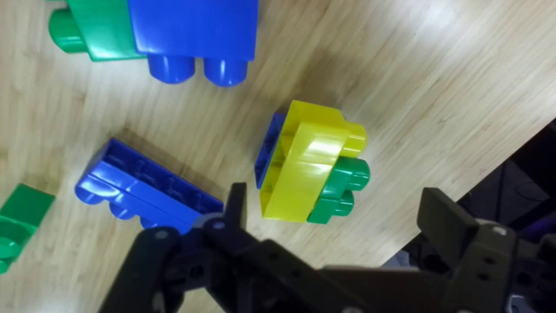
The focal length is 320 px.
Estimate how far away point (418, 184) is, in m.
0.339
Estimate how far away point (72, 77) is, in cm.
22.6
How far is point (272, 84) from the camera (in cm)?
24.9
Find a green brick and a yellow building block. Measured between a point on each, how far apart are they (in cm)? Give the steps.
Green brick: at (348, 179), depth ≈ 23.0 cm
Yellow building block: at (319, 137), depth ≈ 20.0 cm
Offset across the image ≈ 3.8 cm
Depth offset = 23.0 − 20.0 = 3.0 cm
Distance = √(offset across the image² + depth offset²) = √(3.8² + 3.0²) = 4.8 cm
